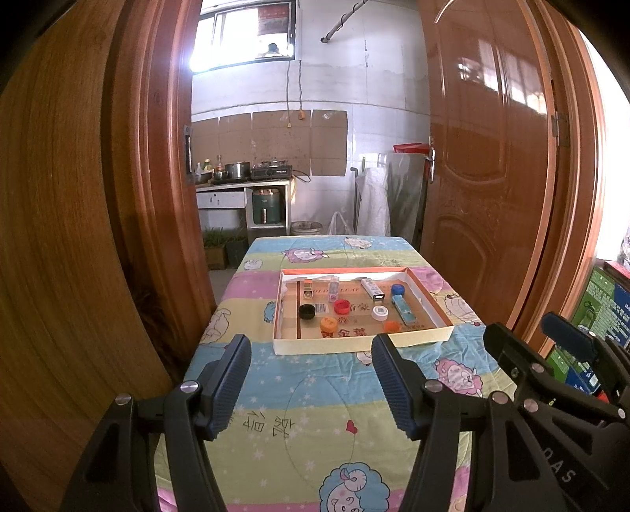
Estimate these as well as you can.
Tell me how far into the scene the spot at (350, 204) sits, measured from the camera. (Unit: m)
2.260 metres or so.
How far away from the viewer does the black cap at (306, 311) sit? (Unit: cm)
Around 42.9 centimetres.
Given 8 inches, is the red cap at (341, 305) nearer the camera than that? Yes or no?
No
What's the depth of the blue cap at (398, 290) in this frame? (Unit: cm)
Depth: 49.2 centimetres.
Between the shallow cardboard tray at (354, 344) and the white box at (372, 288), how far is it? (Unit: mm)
About 176 millimetres.
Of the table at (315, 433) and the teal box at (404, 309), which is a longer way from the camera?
That would be the teal box.
